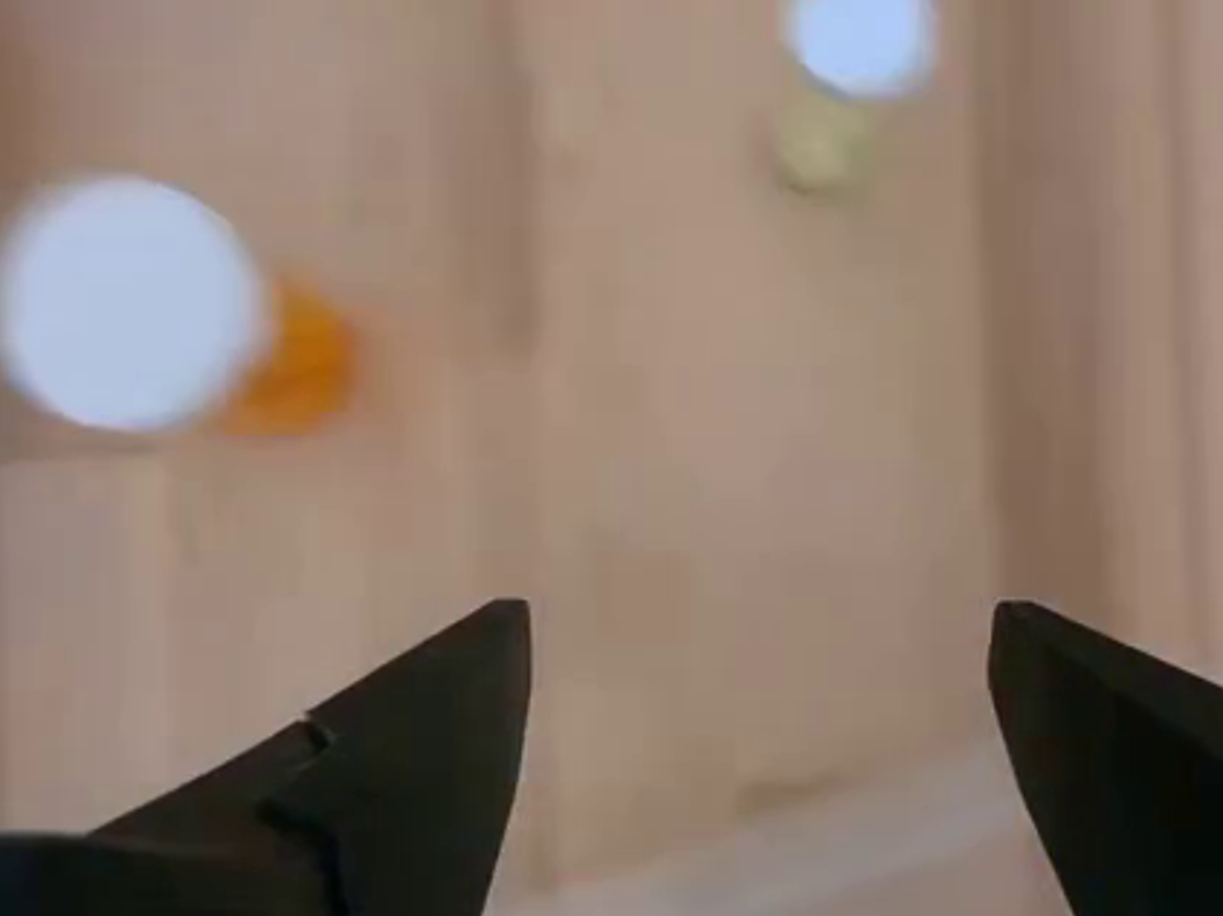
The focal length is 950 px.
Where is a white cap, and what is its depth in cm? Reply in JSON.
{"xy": [131, 305], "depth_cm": 16.1}
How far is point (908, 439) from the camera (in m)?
0.230
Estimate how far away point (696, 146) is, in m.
0.232
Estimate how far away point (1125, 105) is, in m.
0.233
